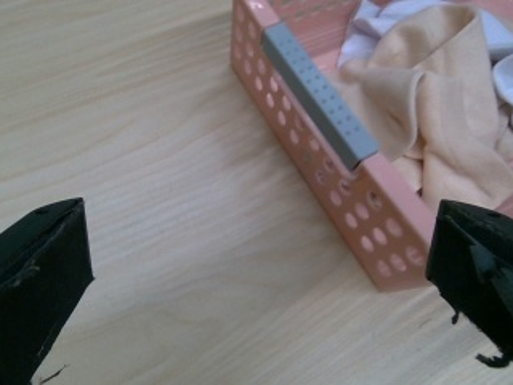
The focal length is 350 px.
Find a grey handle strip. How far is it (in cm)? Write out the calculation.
Pixel: (355, 145)
Edges: (302, 104), (329, 84)
Apparent span = √((329 − 302)² + (104 − 84)²) = 34 px
Actual span ≈ 1.4 cm
Distance from the camera = focal length × actual span ÷ apparent span = 350 × 1.4 ÷ 34 = 14.4 cm
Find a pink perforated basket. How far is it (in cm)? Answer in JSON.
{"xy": [377, 212], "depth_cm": 16.7}
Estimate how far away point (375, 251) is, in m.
0.183
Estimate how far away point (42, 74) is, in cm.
25.0
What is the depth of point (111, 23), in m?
0.274
